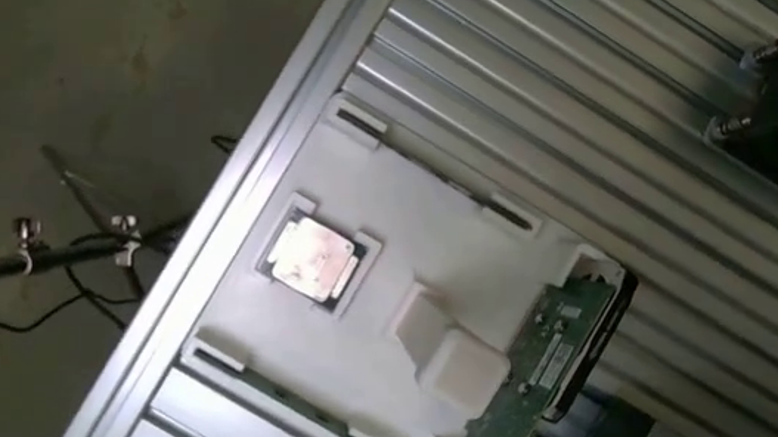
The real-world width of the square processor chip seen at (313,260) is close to 5.2 cm.
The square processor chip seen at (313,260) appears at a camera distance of 35.2 cm.
